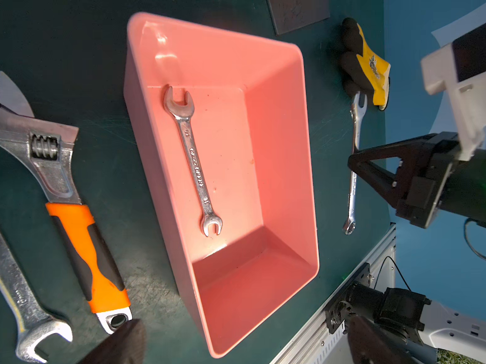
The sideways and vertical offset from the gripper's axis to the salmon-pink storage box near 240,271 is 0.011 m left and 0.123 m down.
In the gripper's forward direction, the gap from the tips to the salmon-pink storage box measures 0.143 m.
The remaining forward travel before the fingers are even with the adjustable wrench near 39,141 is 0.085 m.
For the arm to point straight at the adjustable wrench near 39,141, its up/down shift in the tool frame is 0.053 m up.
